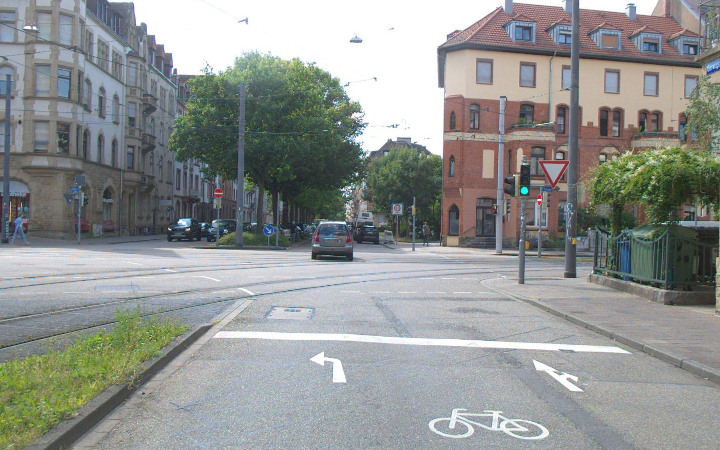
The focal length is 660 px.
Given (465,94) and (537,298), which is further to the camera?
(465,94)

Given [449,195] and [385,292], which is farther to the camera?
[449,195]

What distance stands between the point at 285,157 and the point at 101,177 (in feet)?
52.4

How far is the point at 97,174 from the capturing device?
50.9m

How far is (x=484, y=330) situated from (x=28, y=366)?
20.7 feet

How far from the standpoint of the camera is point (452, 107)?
5007cm

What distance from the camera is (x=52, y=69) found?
44249 mm

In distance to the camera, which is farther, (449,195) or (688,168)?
(449,195)

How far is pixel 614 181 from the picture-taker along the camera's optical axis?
51.7 ft

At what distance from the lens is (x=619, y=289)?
1562cm

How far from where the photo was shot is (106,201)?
53.6 metres

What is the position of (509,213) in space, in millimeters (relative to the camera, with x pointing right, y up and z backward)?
(11248, 833, -50104)

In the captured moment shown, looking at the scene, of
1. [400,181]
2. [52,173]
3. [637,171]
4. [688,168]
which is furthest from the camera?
[400,181]

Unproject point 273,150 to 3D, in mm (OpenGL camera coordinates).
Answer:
(-5625, 4628, -42939)

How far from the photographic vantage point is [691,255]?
46.3ft

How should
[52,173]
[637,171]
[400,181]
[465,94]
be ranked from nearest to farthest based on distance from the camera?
[637,171] → [52,173] → [465,94] → [400,181]

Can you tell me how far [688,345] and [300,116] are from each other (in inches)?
1433

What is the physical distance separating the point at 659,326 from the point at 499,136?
32.2 metres

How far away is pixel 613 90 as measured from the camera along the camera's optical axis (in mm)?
52508

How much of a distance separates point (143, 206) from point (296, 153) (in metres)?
26.0

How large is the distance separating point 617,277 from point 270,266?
37.1 feet

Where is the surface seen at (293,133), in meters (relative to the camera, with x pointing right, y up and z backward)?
(-4.94, 6.51, -49.28)

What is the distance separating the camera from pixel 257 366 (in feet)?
22.8
